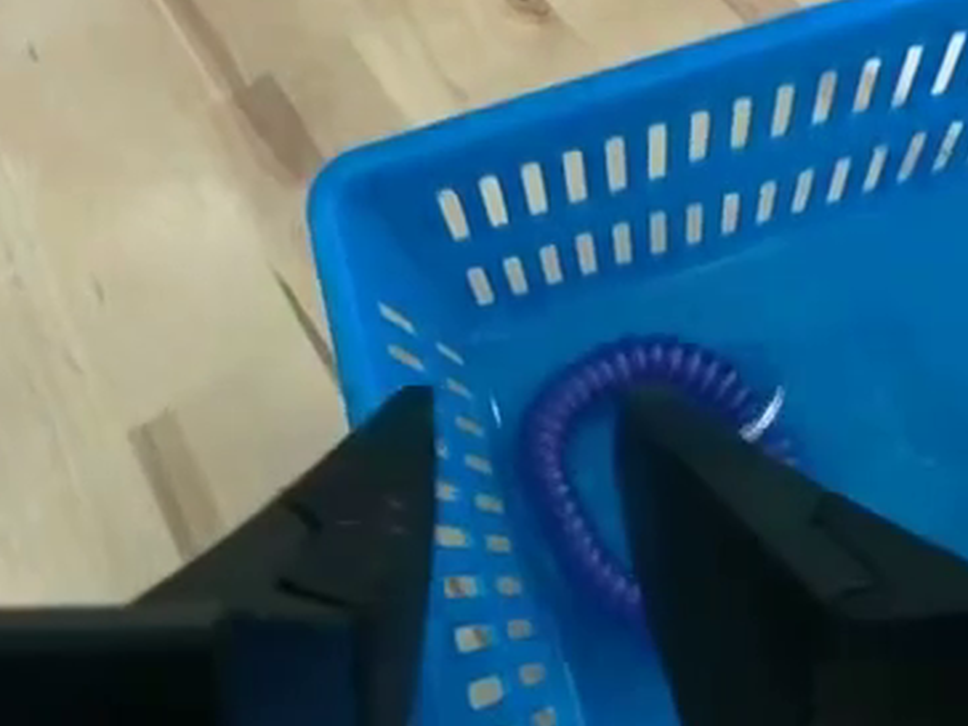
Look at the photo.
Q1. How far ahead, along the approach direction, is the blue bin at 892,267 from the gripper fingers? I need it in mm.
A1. roughly 65 mm

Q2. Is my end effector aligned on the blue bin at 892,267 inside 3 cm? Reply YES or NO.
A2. NO

